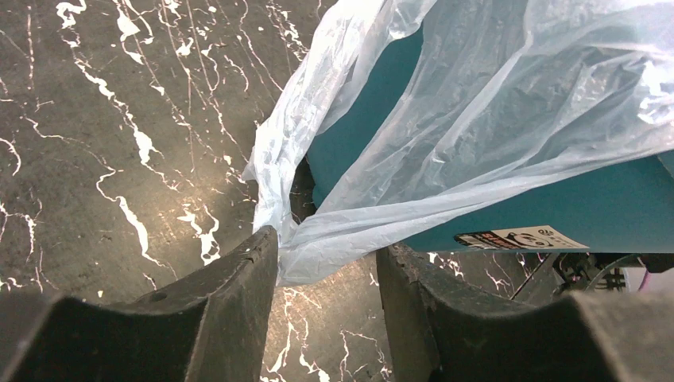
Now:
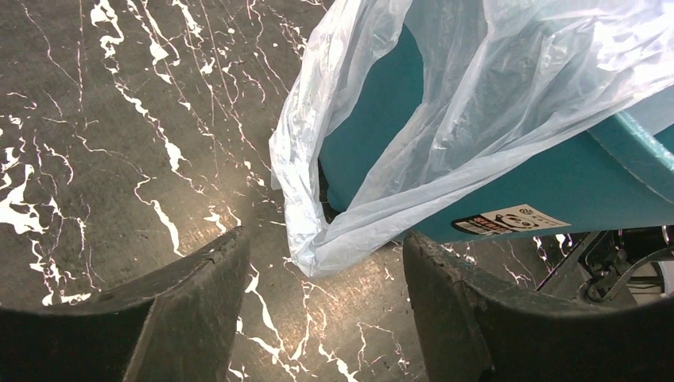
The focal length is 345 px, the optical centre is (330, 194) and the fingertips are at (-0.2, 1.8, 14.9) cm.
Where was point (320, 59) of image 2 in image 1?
[333, 47]
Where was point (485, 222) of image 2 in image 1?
[493, 238]
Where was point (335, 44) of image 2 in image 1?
[351, 31]
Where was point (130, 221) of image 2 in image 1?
[91, 220]
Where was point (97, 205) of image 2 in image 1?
[50, 201]
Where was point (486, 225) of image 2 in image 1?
[494, 241]
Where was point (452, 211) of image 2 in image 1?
[459, 225]
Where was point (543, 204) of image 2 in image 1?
[564, 227]
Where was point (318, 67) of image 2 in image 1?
[329, 56]
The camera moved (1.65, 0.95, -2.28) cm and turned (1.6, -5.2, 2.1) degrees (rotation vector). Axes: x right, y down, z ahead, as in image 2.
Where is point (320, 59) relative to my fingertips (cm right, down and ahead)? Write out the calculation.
Same point in image 1: (333, 47)
Lens distortion: small
Without the rotation = (333, 47) rotated by (-1.6, 5.2, -2.1) degrees = (359, 57)
Parallax in x = 359 - 320 = 39 px
Pixels from centre = 359 - 330 = 29 px
Depth = (focal length * move right - pixels from centre * move ahead) / parallax = (345 * 1.65 - 29 * (-2.28)) / 39 = (569.25 - (-66.12)) / 39 = 635.37 / 39 = 16.3 cm
Right of the camera = (x - centre x) * depth / focal length = (320 - 330) * 16.3 / 345 = -0.5 cm
Down from the camera = (y - centre y) * depth / focal length = (59 - 194) * 16.3 / 345 = -6.4 cm
Offset = (right, down, depth) - fingertips = (-0.5, -6.4, 16.3) - (-0.2, 1.8, 14.9) = (-0.3, -8.2, 1.4) cm
Would the fingertips close on that exact spot? no
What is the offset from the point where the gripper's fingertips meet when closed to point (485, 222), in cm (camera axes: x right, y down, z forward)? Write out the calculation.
Same point in image 1: (493, 238)
Lens distortion: small
Without the rotation = (493, 238) rotated by (-1.6, 5.2, -2.1) degrees = (536, 243)
Parallax in x = 536 - 485 = 51 px
Pixels from centre = 536 - 330 = 206 px
Depth = (focal length * move right - pixels from centre * move ahead) / parallax = (345 * 1.65 - 206 * (-2.28)) / 51 = (569.25 - (-469.68)) / 51 = 1038.93 / 51 = 20.4 cm
Right of the camera = (x - centre x) * depth / focal length = (485 - 330) * 20.4 / 345 = 9.2 cm
Down from the camera = (y - centre y) * depth / focal length = (222 - 194) * 20.4 / 345 = 1.7 cm
Offset = (right, down, depth) - fingertips = (9.2, 1.7, 20.4) - (-0.2, 1.8, 14.9) = (9.4, -0.1, 5.5) cm
Would the fingertips close on that exact spot? no
